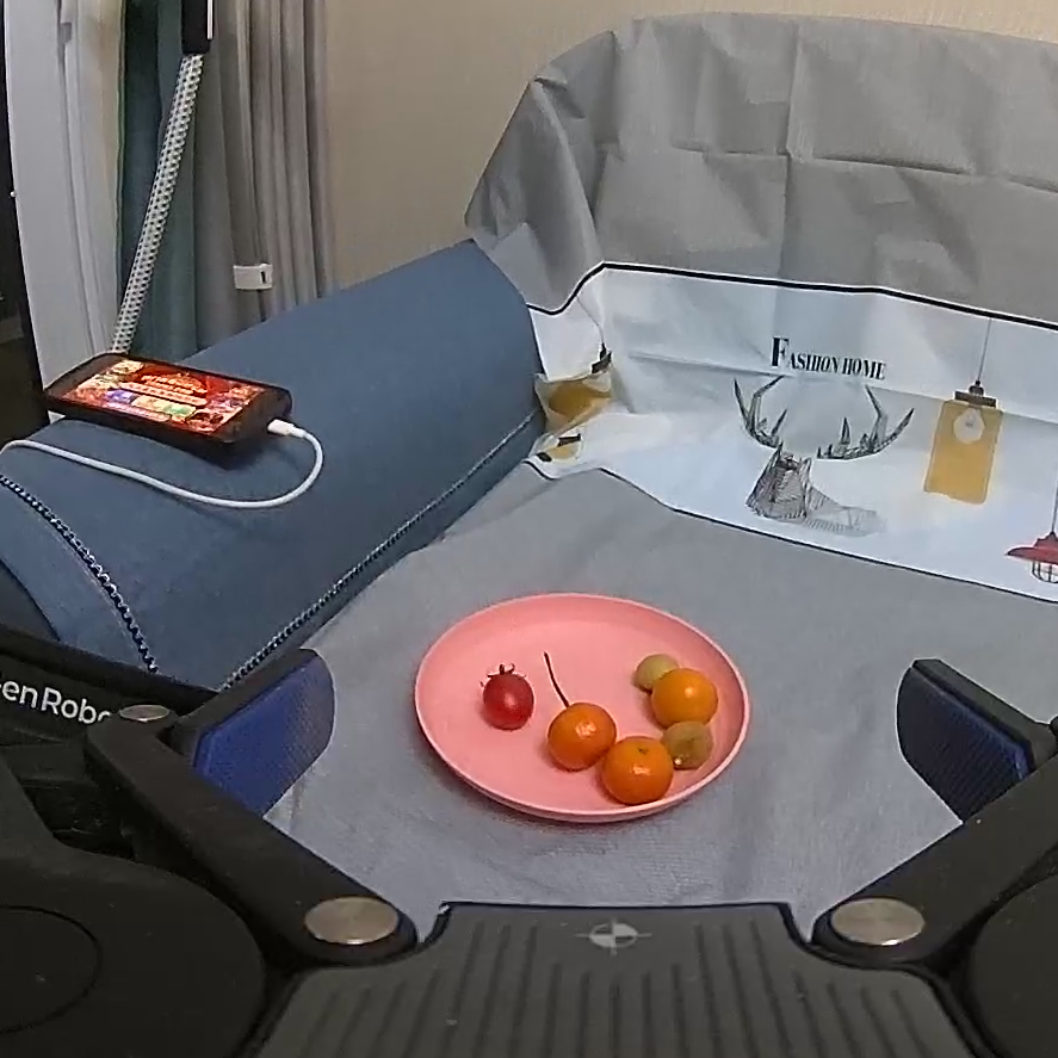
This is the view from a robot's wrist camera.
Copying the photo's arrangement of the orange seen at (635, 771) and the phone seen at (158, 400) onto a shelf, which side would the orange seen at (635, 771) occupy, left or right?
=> right
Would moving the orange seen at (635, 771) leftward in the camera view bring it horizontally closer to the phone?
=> yes
